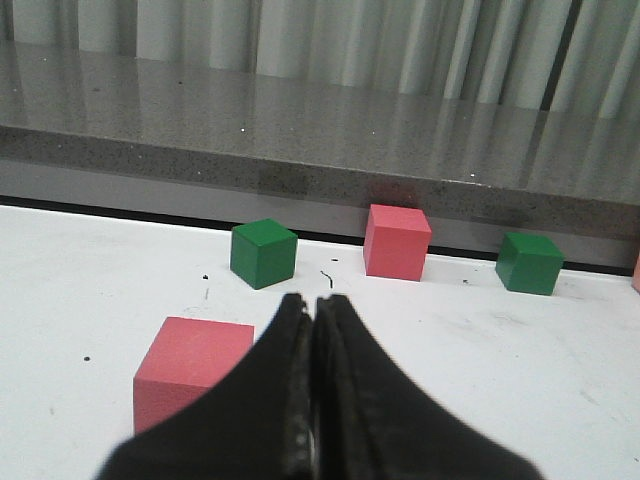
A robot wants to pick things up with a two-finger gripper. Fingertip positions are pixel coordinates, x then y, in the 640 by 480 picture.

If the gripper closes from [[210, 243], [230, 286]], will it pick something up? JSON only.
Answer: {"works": false, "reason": "slips"}

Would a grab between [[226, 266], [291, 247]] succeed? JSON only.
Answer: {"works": true}

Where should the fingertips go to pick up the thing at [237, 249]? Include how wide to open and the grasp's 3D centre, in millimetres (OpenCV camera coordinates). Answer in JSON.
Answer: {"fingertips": [[223, 265], [307, 257]], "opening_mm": 88, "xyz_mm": [-54, 44, 492]}

